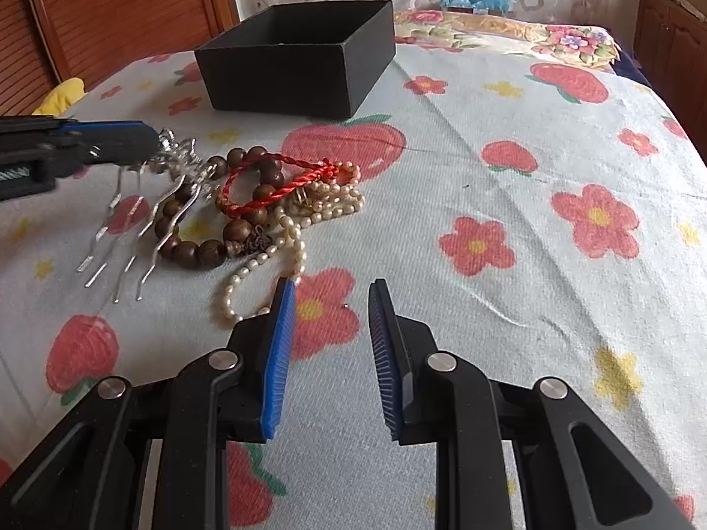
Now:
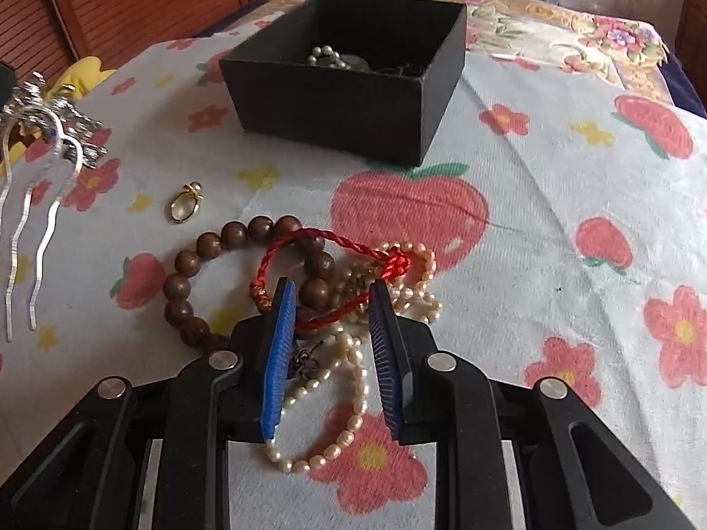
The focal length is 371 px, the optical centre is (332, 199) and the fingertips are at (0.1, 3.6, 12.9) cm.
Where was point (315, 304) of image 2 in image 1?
[265, 200]
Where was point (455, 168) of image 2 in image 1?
[379, 117]
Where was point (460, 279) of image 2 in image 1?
[381, 183]
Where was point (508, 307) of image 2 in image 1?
[421, 199]
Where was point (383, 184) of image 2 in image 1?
[321, 131]
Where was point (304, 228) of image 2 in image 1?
[258, 157]
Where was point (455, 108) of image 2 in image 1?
[385, 81]
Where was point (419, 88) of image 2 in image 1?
[341, 51]
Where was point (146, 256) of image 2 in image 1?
[132, 197]
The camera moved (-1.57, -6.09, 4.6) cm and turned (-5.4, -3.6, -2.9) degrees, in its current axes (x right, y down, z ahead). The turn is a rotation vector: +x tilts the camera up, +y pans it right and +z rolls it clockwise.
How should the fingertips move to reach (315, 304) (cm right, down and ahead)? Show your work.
Match in image 1: (265, 200)
Lens distortion: small
With the camera's turn undone = (265, 200) rotated by (5.4, 3.6, 2.9) degrees = (290, 162)
Shift in y = 162 - 304 = -142 px
Pixels from centre = 162 - 199 = -37 px
Depth = (focal length · move down - pixels from centre · move ahead) / shift = (371 · (-6.09) - (-37) · 4.6) / (-142) = (-2259.39 - (-170.2)) / (-142) = -2089.19 / (-142) = 14.7 cm
Right of the camera = (x - centre x) · depth / focal length = (315 - 332) · 14.7 / 371 = -0.7 cm
Down from the camera = (y - centre y) · depth / focal length = (304 - 199) · 14.7 / 371 = 4.2 cm
Offset = (right, down, depth) - fingertips = (-0.7, 4.2, 14.7) - (0.1, 3.6, 12.9) = (-0.8, 0.6, 1.8) cm
Would the fingertips close on that exact spot? no
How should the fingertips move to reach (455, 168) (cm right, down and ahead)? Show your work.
Match in image 1: (379, 117)
Lens distortion: small
With the camera's turn undone = (379, 117) rotated by (5.4, 3.6, 2.9) degrees = (410, 82)
Shift in y = 82 - 168 = -86 px
Pixels from centre = 82 - 199 = -117 px
Depth = (focal length · move down - pixels from centre · move ahead) / shift = (371 · (-6.09) - (-117) · 4.6) / (-86) = (-2259.39 - (-538.2)) / (-86) = -1721.19 / (-86) = 20.0 cm
Right of the camera ≈ 6.9 cm
Down from the camera ≈ -1.7 cm
Offset = (right, down, depth) - fingertips = (6.9, -1.7, 20.0) - (0.1, 3.6, 12.9) = (6.8, -5.3, 7.1) cm
Would the fingertips close on that exact spot? no
